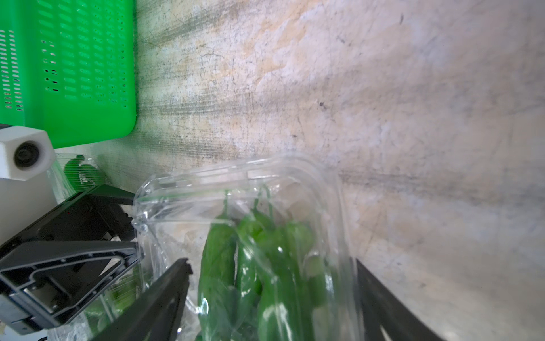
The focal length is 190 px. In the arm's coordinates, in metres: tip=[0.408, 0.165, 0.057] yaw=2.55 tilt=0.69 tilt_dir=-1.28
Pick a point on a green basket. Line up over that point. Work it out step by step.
Green basket: pixel (67, 57)
Where the gripper would land: (303, 237)
Offset right in the picture ~ -0.201 m
Offset up in the picture ~ 0.135 m
Picture right, in the arm's axes = (cos(yaw), sin(yaw)) = (cos(2.55), sin(2.55)) = (-0.830, 0.558)
Picture up, in the arm's axes = (-sin(yaw), cos(yaw)) = (-0.558, -0.830)
Move = offset right * picture right + offset up * picture up = -0.201 * (-0.830, 0.558) + 0.135 * (-0.558, -0.830) = (0.091, -0.224) m
New position = tip + move = (0.408, 0.165) + (0.091, -0.224) = (0.499, -0.059) m
Distance to move = sqrt(0.091**2 + (-0.224)**2) = 0.242 m
Already lined up (within 0.02 m)? 0.242 >= 0.02, so no
